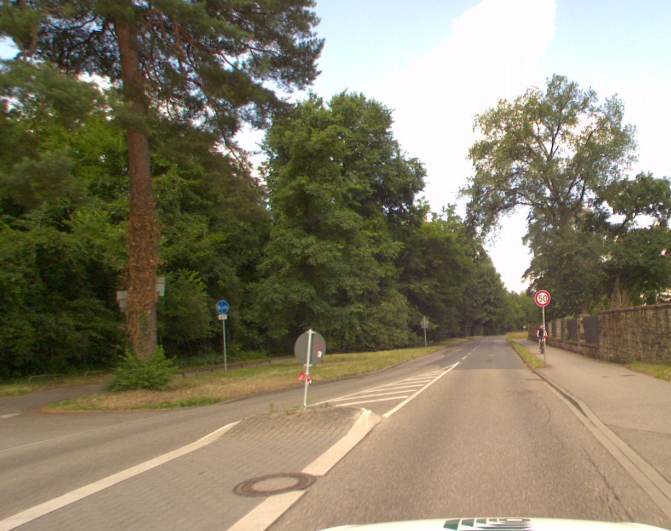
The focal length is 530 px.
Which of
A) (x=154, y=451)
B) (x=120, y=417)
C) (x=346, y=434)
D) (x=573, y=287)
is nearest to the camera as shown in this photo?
(x=346, y=434)

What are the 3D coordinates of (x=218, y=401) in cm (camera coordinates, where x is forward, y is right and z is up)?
(1525, -289, -361)

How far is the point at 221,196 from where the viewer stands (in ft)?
49.5

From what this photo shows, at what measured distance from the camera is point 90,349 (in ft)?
89.5

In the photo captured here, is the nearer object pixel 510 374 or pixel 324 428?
pixel 324 428

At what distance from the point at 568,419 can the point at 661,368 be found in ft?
23.8

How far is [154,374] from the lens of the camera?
16.8 meters

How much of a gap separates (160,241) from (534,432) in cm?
1374

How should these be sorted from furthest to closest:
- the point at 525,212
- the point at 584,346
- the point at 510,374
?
the point at 525,212
the point at 584,346
the point at 510,374

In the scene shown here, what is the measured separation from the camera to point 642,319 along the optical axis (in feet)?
50.4

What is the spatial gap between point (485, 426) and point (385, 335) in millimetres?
34435

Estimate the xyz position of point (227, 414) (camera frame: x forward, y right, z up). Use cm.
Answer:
(1137, -200, -296)

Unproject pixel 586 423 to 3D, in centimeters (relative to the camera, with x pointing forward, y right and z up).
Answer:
(707, 369, -229)

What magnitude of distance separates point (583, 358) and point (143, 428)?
1730 cm

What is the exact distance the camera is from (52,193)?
12.7 meters

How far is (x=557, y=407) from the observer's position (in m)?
8.56

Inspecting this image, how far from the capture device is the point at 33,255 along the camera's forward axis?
85.2ft

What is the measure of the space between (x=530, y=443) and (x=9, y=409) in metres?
13.7

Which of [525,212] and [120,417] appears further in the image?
[525,212]

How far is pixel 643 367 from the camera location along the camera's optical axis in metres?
13.7

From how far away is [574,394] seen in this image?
9649mm

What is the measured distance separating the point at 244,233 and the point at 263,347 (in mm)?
9998

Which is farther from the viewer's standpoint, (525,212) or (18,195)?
(525,212)
